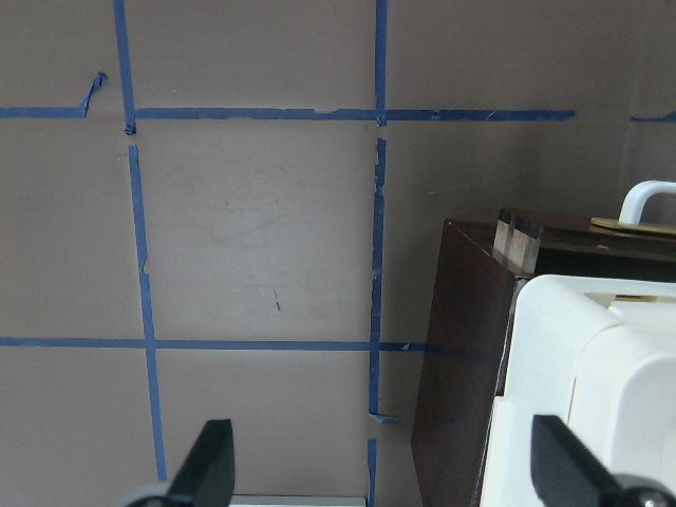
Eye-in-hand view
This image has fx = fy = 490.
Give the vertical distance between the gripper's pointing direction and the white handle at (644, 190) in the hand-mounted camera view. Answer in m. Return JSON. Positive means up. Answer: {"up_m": 0.082}
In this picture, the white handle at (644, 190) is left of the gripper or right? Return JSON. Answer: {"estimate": "right"}
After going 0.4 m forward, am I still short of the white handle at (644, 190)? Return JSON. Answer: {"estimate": false}
